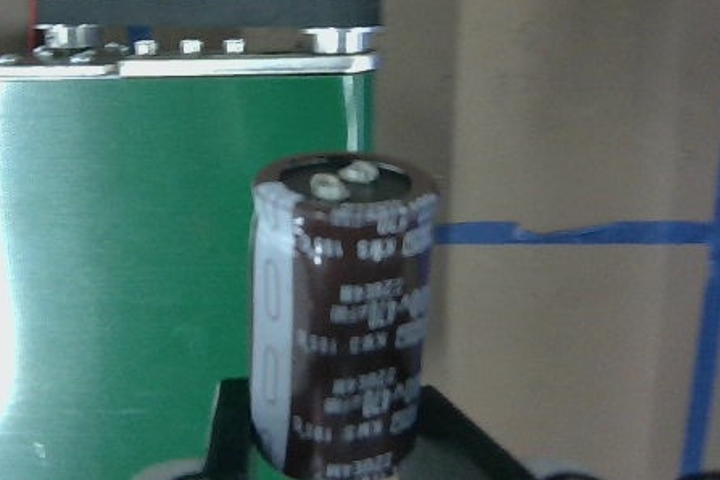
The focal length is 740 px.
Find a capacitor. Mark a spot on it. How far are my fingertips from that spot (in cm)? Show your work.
Where the fingertips would meet: at (332, 423), depth ~ 16.0 cm
Capacitor: at (342, 245), depth ~ 11.8 cm
Forward = object depth - fingertip depth = 11.8 - 16.0 = -4.2 cm
Right of the fingertips ~ -0.1 cm
Down from the fingertips ~ -4.4 cm
Distance = sqrt(forward**2 + right**2 + down**2) = sqrt((-4.2)**2 + (-0.1)**2 + (-4.4)**2) = 6.1 cm
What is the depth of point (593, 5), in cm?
27.7
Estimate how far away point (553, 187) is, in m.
0.294
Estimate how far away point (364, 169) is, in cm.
13.4
